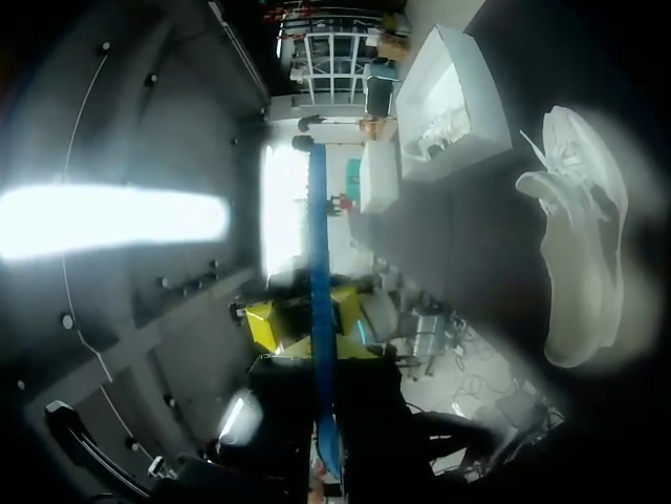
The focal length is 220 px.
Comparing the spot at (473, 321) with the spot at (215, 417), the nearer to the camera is the spot at (473, 321).
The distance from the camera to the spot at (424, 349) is 1.79 meters.
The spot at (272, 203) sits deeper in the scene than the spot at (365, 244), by 2.32 meters.
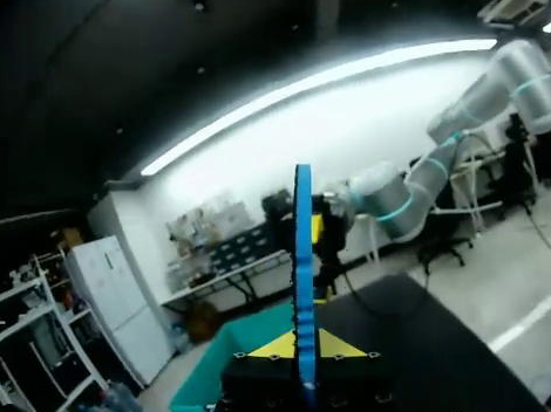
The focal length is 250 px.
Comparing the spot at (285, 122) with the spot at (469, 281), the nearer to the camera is the spot at (469, 281).
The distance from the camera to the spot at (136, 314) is 2.64 meters.
